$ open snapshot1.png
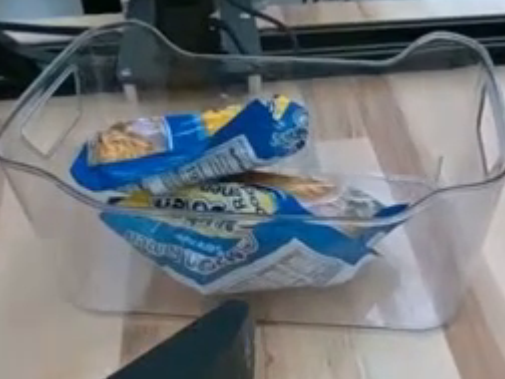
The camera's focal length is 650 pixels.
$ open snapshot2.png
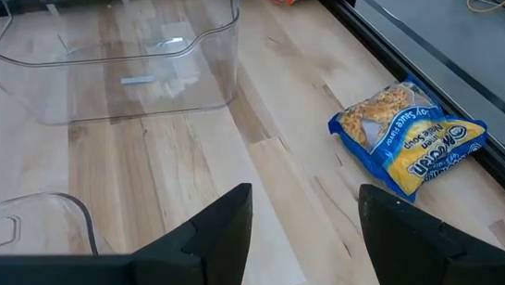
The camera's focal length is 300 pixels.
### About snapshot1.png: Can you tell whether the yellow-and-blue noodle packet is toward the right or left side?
left

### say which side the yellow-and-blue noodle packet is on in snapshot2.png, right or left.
right

